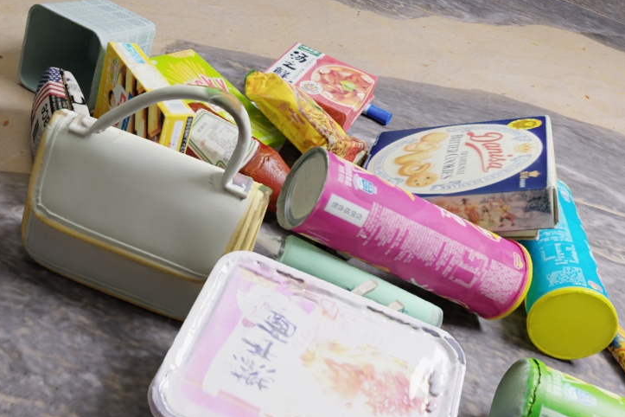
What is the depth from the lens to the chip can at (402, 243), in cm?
64.2
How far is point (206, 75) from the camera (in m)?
0.813
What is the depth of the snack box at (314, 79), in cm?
94.5
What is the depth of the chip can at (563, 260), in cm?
74.0
